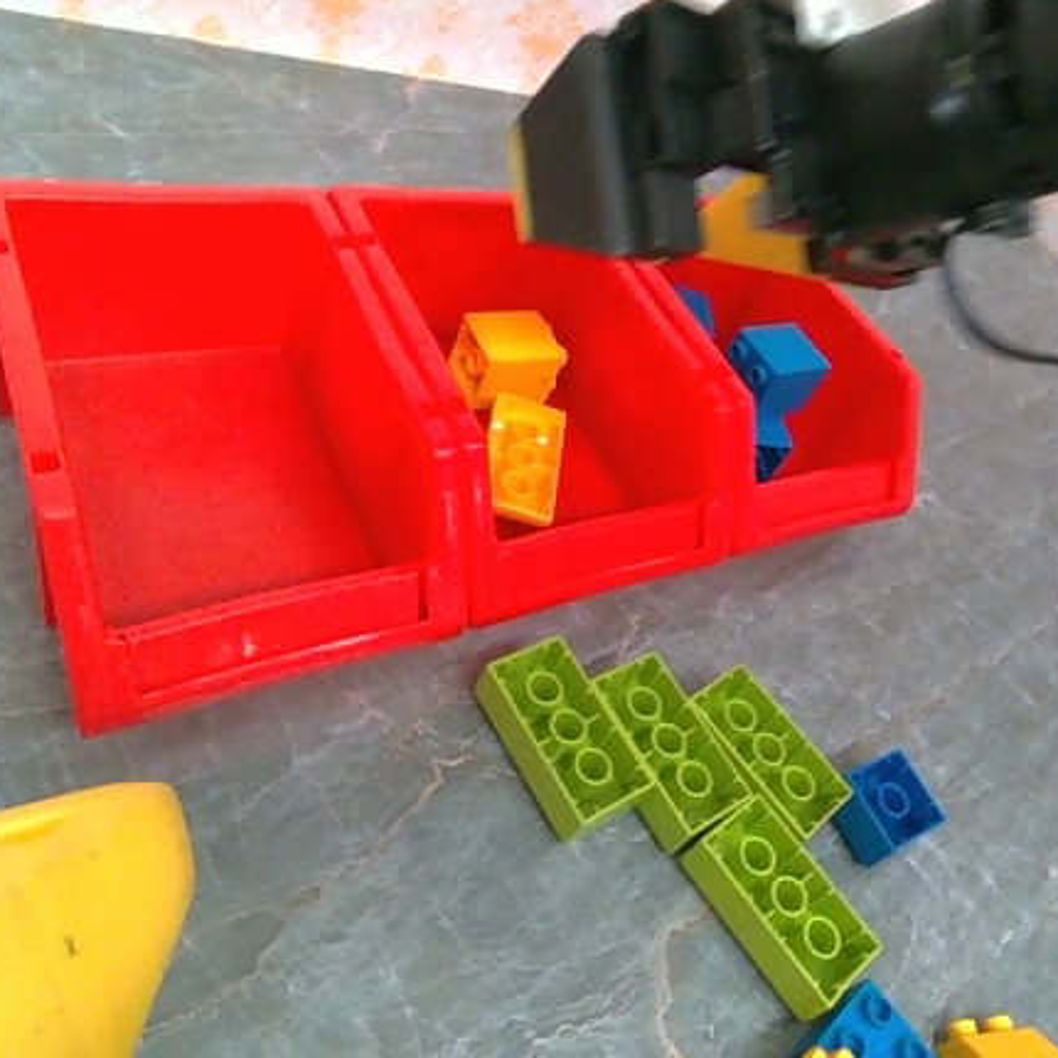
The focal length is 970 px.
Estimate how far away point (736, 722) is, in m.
0.37
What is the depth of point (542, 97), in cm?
26.7
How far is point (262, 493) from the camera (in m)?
0.37
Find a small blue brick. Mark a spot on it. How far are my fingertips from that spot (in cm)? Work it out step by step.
Where the fingertips would meet: at (654, 828), depth ~ 9.4 cm
Small blue brick: at (891, 810), depth ~ 36.8 cm
Ahead = object depth - fingertip depth = 36.8 - 9.4 = 27.4 cm
Right of the fingertips ~ 9.4 cm
Down from the fingertips ~ 9.5 cm
Distance = sqrt(ahead**2 + right**2 + down**2) = sqrt(27.4**2 + 9.4**2 + 9.5**2) = 30.5 cm
